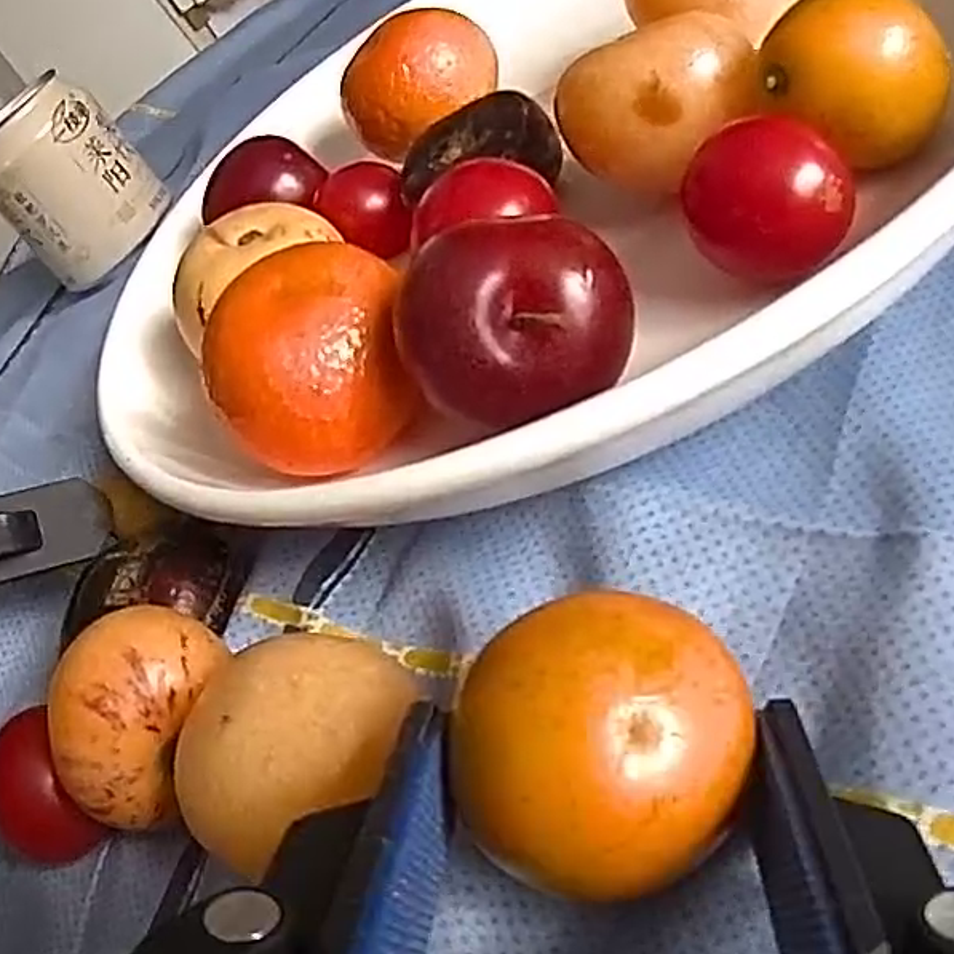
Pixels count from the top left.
Q1. Switching sharp focus from the small red plum near 27,790 to the orange persimmon near 603,742, should the focus distance move farther or nearer?
A1. Nearer

Q2. Seen from behind a backlit sign showing this photo, does the orange persimmon near 603,742 appear to the left or right of the pale drink can near 71,179?
A2. Left

Q3. In this frame rotated by 180 degrees, is the pale drink can near 71,179 to the right or left of the orange persimmon near 603,742?
A3. Right

